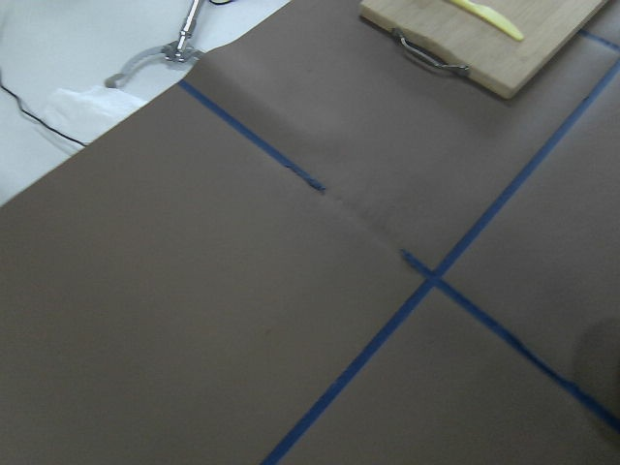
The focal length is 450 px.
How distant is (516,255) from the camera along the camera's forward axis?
1.446 ft

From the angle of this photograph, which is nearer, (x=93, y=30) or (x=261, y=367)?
(x=261, y=367)

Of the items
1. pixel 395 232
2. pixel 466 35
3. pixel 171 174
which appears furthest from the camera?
pixel 466 35

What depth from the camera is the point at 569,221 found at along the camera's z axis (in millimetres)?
456

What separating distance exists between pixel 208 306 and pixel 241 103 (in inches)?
10.06

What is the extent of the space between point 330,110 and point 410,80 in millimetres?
107

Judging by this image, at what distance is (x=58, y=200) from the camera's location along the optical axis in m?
0.488

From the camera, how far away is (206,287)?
436 mm

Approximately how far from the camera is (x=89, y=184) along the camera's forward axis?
0.496 m

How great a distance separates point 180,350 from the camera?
40.9 centimetres

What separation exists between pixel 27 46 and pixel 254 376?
734 mm

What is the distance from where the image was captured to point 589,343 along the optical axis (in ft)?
1.314

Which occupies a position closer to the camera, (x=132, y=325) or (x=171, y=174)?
(x=132, y=325)

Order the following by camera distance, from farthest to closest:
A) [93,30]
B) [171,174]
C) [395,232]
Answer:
[93,30]
[171,174]
[395,232]

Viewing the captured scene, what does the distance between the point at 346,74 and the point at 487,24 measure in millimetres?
191

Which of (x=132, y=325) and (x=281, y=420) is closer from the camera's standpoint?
(x=281, y=420)

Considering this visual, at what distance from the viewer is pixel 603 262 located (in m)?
0.435

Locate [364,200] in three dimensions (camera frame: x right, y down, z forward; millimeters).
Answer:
(57, -37, 475)

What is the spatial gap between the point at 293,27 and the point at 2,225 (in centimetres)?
42.3

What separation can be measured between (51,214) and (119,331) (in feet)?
0.529

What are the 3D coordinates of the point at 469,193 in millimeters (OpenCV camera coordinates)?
(167, -44, 475)

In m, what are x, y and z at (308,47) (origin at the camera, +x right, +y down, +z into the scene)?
(-0.002, -0.242, 0.583)

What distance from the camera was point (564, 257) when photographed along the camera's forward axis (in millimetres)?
439
